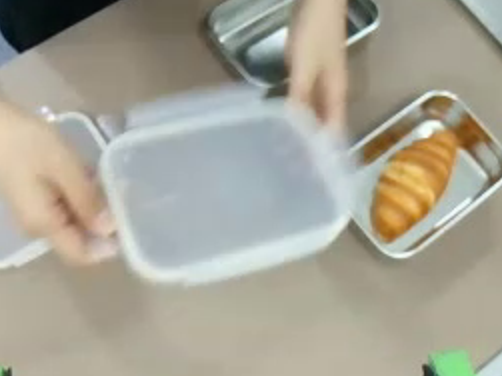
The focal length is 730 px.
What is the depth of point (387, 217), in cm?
74.8
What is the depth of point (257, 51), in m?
0.861
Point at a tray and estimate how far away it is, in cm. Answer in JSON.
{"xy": [481, 175], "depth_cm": 78.7}
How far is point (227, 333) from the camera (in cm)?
73.2
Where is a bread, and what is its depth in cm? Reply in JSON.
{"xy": [413, 181], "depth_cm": 74.1}
